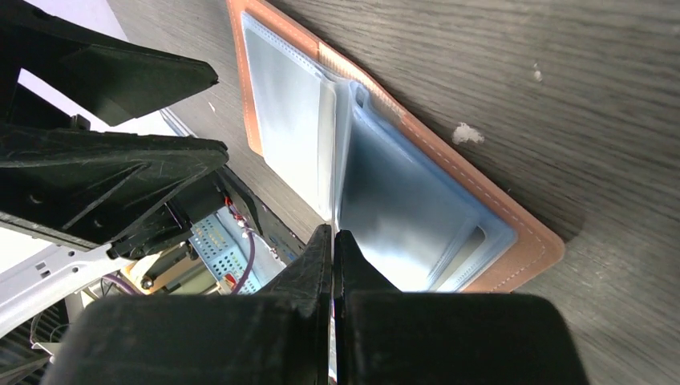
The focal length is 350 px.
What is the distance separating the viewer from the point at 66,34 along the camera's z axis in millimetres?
165

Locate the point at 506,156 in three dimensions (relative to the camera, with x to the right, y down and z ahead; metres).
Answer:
(0.044, -0.010, 0.092)

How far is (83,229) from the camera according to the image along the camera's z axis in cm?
16.5

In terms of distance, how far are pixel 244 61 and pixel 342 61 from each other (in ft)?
0.24

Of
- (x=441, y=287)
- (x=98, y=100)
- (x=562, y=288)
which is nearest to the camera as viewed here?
(x=562, y=288)

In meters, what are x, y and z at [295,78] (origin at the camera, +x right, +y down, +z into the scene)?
(-0.018, -0.045, 0.136)

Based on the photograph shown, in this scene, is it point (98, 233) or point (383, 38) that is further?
point (98, 233)

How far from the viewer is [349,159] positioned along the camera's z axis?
13.4 centimetres

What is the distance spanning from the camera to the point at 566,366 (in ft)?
0.10

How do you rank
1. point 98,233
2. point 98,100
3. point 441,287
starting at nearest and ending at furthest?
point 441,287 → point 98,233 → point 98,100

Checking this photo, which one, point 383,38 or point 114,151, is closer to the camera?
point 383,38

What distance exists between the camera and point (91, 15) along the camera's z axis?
539 mm

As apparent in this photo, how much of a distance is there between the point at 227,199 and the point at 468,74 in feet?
1.37

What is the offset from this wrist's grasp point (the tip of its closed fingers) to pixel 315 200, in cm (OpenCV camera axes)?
(-1.1, -1.3, 3.9)

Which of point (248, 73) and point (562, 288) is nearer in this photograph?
point (562, 288)

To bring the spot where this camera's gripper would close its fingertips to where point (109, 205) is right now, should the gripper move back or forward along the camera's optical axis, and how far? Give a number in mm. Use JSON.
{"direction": "forward", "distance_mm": 24}

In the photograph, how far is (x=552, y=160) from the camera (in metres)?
0.08

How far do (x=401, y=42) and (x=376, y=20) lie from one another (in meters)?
0.01

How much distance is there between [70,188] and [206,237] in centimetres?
72.3

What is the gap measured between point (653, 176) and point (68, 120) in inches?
10.49

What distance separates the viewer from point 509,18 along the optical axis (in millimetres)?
72

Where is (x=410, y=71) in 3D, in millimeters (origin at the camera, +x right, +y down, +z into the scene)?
(20, -36, 103)

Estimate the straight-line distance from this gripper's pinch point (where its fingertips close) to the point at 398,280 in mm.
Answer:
36

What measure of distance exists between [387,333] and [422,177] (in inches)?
3.13

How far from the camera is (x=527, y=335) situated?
1.25 inches

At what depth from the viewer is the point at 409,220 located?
0.12 meters

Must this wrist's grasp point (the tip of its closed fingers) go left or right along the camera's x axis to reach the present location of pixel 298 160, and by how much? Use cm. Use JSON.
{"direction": "left", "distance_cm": 1.9}
